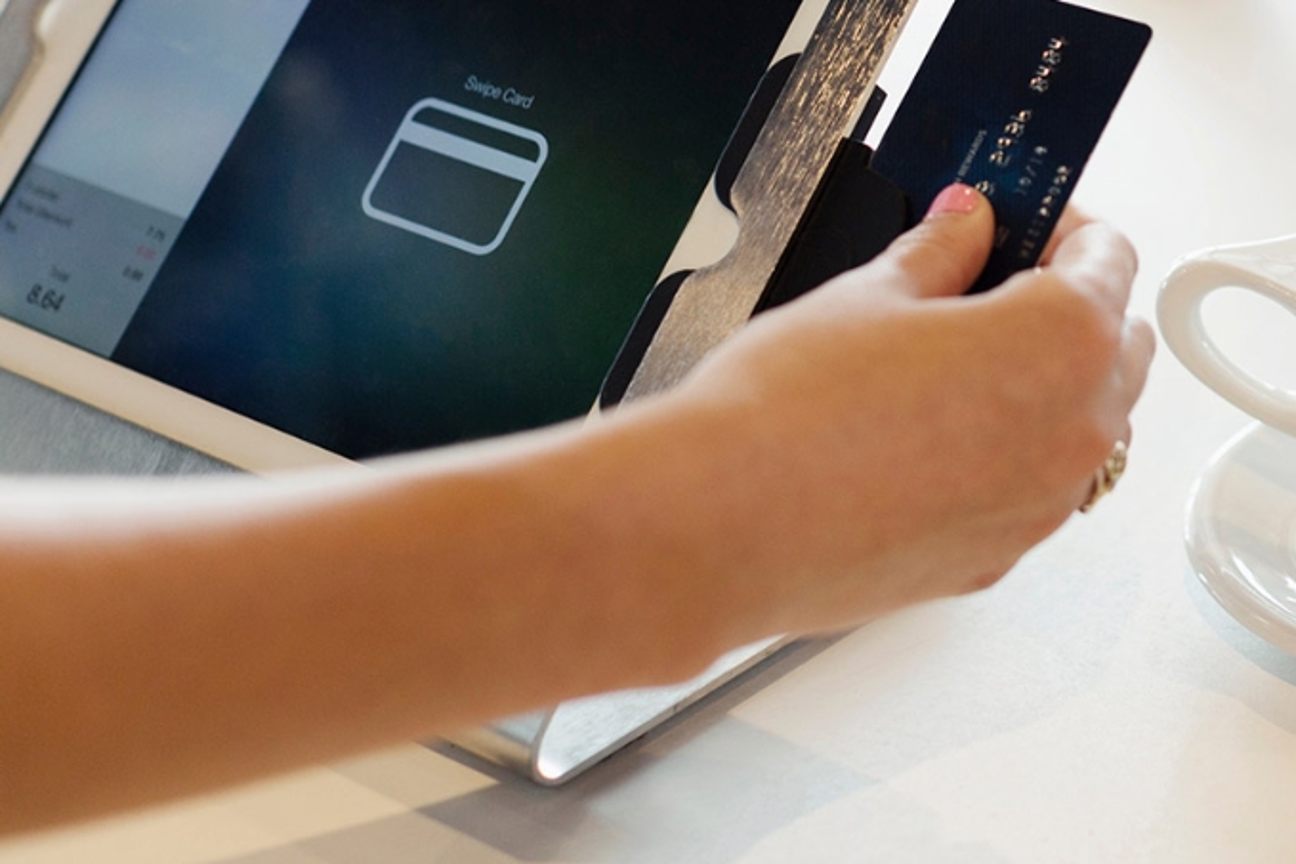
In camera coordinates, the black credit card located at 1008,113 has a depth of 782 mm.
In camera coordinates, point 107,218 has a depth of 876 mm.
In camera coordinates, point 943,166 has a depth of 783 mm.
